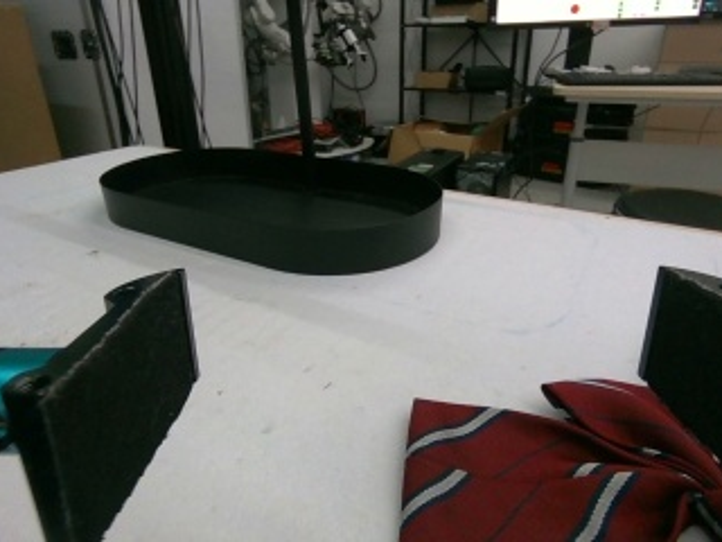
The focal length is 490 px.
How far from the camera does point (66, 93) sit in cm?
218.9

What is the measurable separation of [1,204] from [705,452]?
1.753ft

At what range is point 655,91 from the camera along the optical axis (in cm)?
119.6

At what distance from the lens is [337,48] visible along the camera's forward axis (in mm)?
2978

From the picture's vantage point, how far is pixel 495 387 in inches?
8.01

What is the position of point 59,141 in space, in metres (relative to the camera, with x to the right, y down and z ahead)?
(-1.440, -0.621, 2.340)

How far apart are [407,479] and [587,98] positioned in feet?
4.426

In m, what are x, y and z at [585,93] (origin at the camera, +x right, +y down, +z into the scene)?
(0.580, -0.458, 1.256)

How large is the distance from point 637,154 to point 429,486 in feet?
6.072

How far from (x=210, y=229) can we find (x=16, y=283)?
0.119m

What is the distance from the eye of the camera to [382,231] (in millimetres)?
294

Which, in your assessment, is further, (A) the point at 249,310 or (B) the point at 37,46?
(B) the point at 37,46

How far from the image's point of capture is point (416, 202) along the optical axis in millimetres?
395

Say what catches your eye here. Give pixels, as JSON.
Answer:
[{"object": "bow tie", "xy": [576, 464]}]

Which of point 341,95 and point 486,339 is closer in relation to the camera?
point 486,339

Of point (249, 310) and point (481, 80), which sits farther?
point (481, 80)

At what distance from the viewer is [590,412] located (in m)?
0.171

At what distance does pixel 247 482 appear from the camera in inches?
6.43
